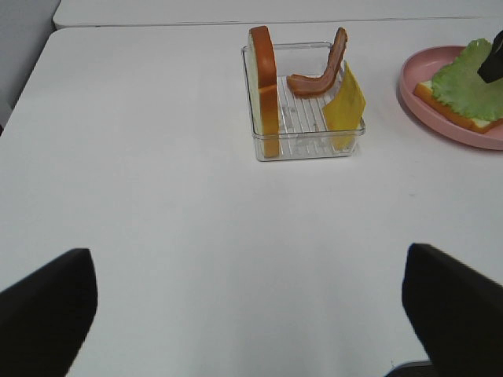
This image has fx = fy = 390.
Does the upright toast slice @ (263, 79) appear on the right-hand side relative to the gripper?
Yep.

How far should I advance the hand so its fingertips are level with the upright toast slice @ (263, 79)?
About 31.9 cm.

